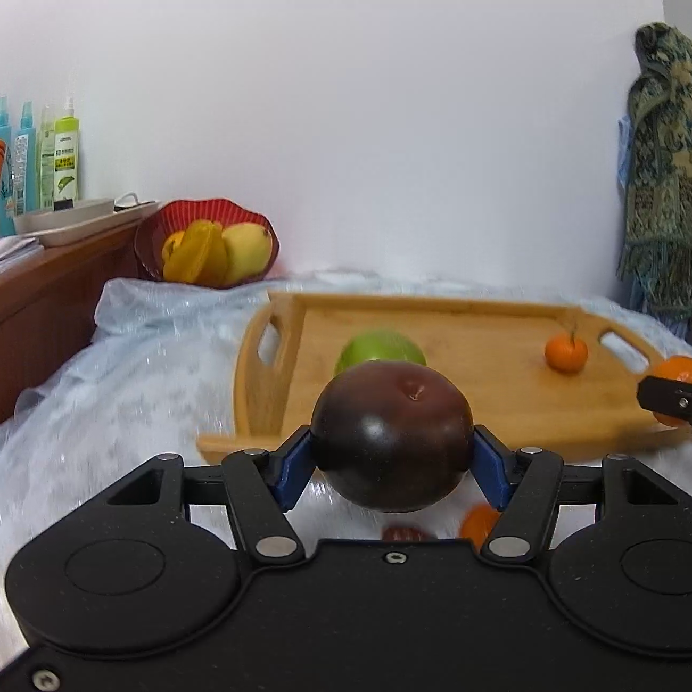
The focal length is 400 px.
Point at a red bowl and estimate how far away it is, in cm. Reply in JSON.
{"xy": [171, 220], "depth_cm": 54.7}
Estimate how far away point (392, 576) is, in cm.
5.4
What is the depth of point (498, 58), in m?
0.591
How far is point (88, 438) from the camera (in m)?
0.217
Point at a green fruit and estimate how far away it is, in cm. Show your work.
Pixel: (380, 344)
Endpoints: (341, 354), (417, 345)
Apparent span = sqrt((417 - 341)^2 + (354 - 345)^2) = 77 px
Real span ≈ 4.8 cm
Distance = focal length * real span / apparent span = 400 * 4.8 / 77 = 24.9 cm
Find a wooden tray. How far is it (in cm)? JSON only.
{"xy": [487, 347], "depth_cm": 37.8}
